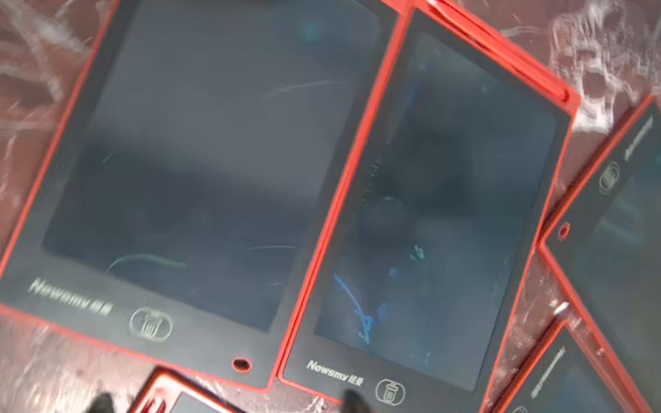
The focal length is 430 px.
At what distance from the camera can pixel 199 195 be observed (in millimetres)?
200

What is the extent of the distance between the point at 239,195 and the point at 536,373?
23.4 centimetres

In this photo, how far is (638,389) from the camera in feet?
1.263

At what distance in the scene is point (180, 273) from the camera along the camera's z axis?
0.654 ft

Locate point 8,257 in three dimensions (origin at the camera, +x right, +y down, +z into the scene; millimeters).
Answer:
(-138, 21, 159)

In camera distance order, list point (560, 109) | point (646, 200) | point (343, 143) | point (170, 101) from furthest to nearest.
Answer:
point (646, 200)
point (560, 109)
point (343, 143)
point (170, 101)

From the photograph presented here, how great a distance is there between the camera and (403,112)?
0.258 meters

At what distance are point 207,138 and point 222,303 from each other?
7.8 cm

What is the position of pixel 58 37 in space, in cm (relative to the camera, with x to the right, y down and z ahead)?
(-12.0, -7.0, 16.2)

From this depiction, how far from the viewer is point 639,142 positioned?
0.362 meters

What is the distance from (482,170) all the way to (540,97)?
6.3cm

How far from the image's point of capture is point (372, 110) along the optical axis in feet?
0.811

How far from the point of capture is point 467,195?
287mm

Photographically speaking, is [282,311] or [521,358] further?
[521,358]

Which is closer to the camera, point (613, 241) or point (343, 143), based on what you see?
point (343, 143)

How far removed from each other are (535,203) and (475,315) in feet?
0.261

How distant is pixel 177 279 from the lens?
0.199 meters

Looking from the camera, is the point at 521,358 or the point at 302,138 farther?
the point at 521,358

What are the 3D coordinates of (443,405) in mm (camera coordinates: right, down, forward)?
(62, 110, 292)

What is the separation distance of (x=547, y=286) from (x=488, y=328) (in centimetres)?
5.8

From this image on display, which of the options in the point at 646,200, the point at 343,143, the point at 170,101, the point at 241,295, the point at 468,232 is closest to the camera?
the point at 170,101

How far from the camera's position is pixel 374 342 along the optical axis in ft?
0.860

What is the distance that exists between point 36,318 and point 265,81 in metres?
0.150
